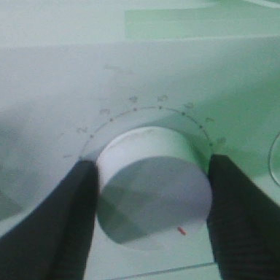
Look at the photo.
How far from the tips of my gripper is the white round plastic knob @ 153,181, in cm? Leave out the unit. 1.5
